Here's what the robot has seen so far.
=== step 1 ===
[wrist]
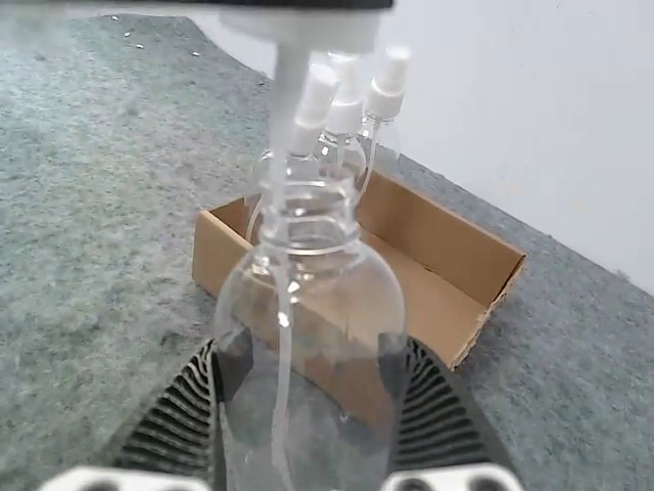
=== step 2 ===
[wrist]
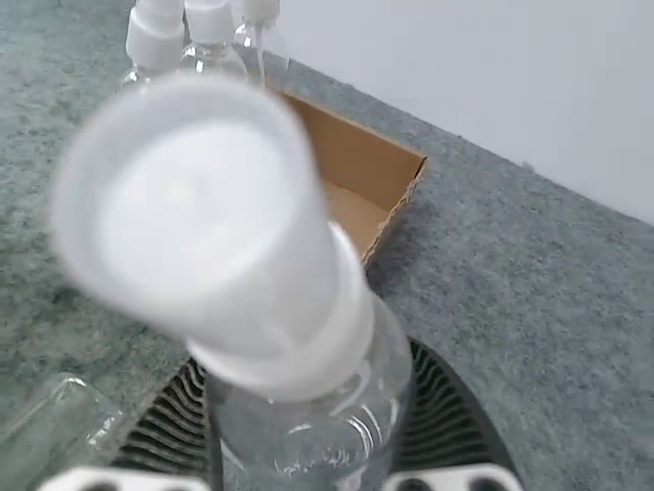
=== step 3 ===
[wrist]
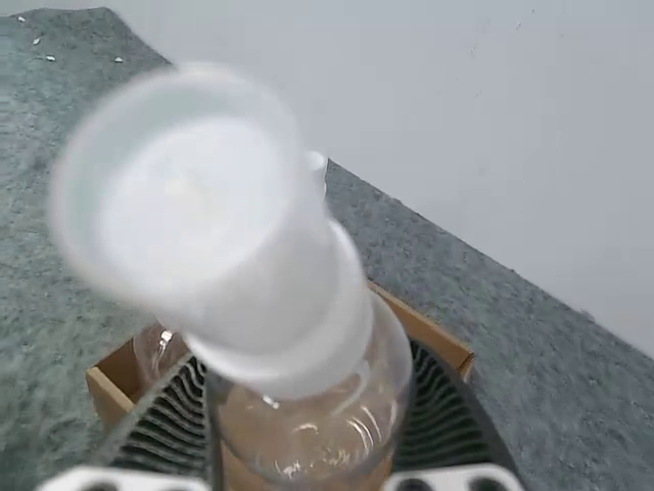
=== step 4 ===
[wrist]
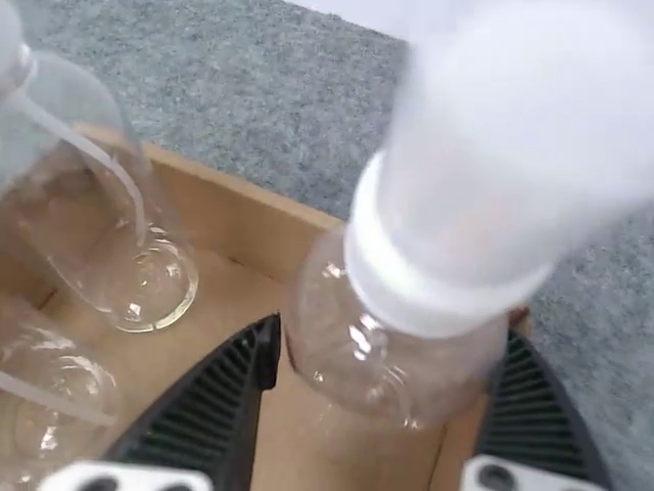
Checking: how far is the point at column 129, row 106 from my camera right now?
311mm
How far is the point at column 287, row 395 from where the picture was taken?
214mm
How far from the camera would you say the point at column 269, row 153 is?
293mm
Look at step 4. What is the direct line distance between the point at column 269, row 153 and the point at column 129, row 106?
104mm
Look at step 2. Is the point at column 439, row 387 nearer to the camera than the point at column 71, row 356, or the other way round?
the point at column 439, row 387
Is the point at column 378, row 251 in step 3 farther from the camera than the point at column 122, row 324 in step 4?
yep
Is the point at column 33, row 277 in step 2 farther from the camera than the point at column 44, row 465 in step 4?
yep
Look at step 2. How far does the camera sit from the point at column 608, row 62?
403mm
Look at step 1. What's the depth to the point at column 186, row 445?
86mm
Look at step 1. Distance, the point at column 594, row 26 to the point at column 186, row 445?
478mm
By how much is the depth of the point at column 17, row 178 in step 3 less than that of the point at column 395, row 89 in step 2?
106mm
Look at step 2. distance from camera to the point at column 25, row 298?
254mm
